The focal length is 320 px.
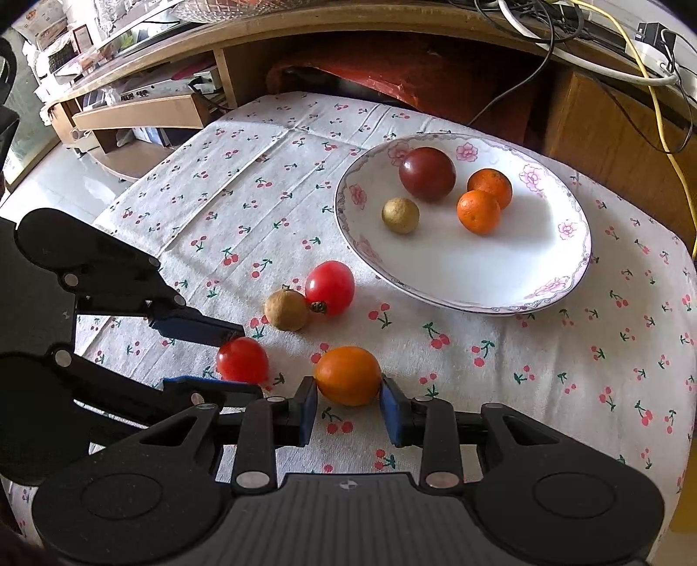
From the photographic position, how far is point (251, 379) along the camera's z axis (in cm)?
16.6

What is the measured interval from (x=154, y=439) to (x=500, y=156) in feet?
0.966

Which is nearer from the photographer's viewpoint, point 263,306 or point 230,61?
point 263,306

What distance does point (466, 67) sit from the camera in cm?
30.8

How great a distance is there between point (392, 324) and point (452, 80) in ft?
1.048

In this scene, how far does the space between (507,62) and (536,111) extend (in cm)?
9.4

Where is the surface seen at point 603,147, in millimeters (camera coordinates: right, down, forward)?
(238, -151, 206)

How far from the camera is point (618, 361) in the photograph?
15.7 cm

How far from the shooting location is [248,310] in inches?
8.09

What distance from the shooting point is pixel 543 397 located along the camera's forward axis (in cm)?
15.7

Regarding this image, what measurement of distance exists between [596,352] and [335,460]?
175 mm

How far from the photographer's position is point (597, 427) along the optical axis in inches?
5.48

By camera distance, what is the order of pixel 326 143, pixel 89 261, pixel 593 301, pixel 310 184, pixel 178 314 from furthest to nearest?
pixel 326 143 → pixel 310 184 → pixel 593 301 → pixel 178 314 → pixel 89 261

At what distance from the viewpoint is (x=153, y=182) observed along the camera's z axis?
29.3cm

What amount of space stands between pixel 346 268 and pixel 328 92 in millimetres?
319

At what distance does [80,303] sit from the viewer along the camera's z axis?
0.108m

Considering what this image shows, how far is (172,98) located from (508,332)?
48.1 cm

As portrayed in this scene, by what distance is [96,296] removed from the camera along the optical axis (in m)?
0.114

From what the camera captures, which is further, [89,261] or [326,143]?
[326,143]

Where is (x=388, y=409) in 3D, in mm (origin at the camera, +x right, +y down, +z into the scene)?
(15, 40, 121)

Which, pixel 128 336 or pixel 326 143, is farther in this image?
pixel 326 143

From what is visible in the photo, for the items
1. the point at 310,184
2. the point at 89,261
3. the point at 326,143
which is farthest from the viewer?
the point at 326,143

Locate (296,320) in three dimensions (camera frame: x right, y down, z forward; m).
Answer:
(-0.031, 0.008, 0.185)
